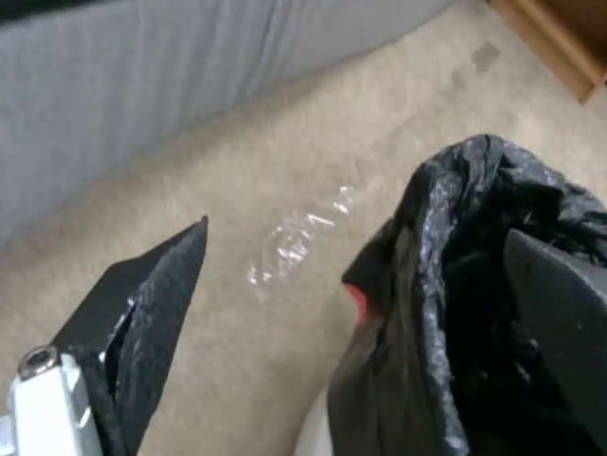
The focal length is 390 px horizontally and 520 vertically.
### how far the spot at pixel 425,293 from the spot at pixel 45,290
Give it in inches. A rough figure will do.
15

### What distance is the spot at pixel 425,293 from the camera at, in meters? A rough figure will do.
0.18

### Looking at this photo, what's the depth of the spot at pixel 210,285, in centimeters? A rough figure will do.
45

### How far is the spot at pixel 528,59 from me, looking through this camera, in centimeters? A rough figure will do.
116

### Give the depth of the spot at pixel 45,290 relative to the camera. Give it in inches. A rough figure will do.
15

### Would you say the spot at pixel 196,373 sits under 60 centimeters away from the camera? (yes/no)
yes

